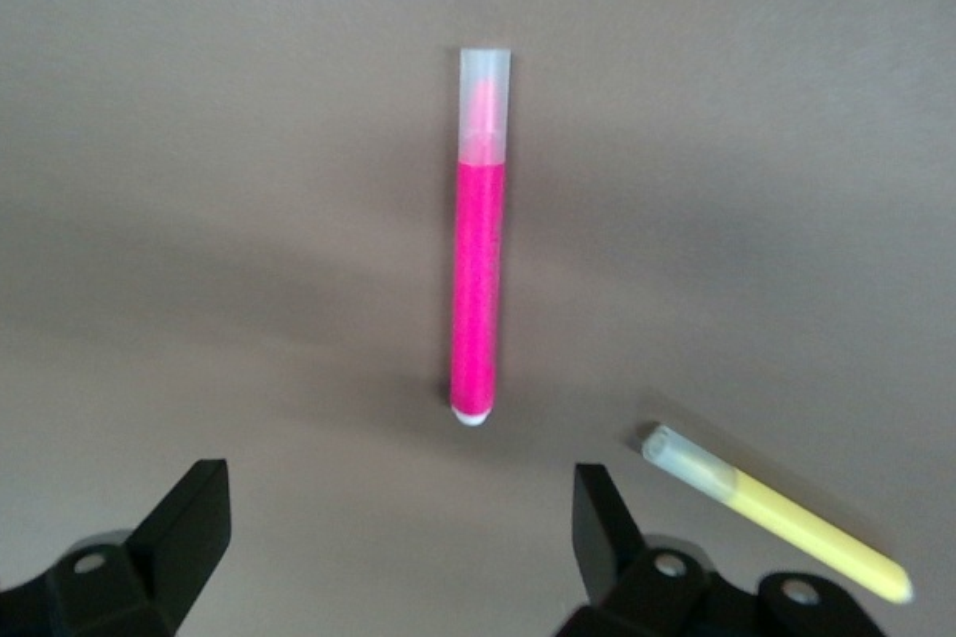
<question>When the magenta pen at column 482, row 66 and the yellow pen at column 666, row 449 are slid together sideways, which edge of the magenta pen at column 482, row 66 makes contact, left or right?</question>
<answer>right</answer>
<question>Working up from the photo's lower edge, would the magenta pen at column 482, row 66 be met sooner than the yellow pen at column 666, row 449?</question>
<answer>no</answer>
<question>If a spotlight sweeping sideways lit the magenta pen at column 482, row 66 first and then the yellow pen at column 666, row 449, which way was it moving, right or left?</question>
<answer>right</answer>
